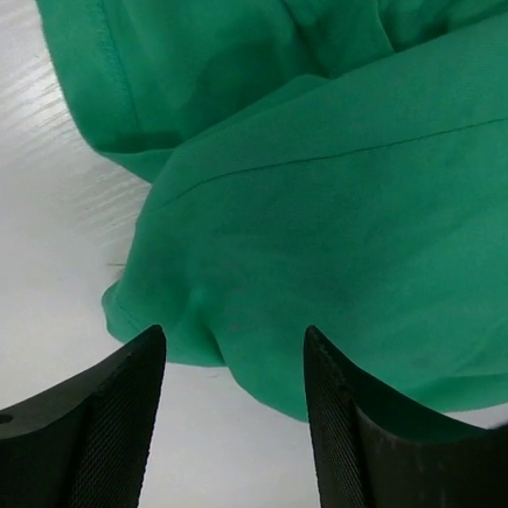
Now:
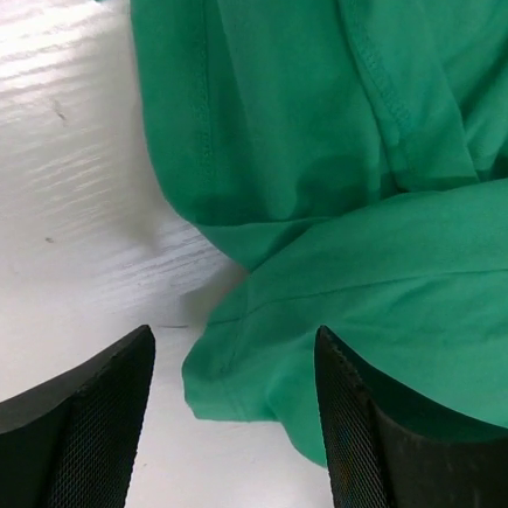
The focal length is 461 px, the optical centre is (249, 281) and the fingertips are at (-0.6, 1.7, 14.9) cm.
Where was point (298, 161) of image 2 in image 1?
[197, 56]
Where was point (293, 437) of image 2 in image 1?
[248, 385]
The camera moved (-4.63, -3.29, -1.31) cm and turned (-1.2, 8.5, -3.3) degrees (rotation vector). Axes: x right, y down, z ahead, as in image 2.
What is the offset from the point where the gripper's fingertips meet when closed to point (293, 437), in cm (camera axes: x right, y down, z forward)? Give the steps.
Match in image 1: (248, 385)
Lens distortion: small
With the camera's turn undone = (248, 385) rotated by (1.2, -8.5, 3.3) degrees = (173, 374)
Shift in x = 173 - 293 = -120 px
Pixels from centre = 173 - 249 = -76 px
Depth = (focal length * move right - pixels from centre * move ahead) / shift = (461 * (-4.63) - (-76) * (-1.31)) / (-120) = (-2134.43 - 99.56) / (-120) = -2233.99 / (-120) = 18.6 cm
Right of the camera = (x - centre x) * depth / focal length = (293 - 249) * 18.6 / 461 = 1.8 cm
Down from the camera = (y - centre y) * depth / focal length = (437 - 281) * 18.6 / 461 = 6.3 cm
Offset = (right, down, depth) - fingertips = (1.8, 6.3, 18.6) - (-0.6, 1.7, 14.9) = (2.4, 4.6, 3.7) cm
Between the fingers? no
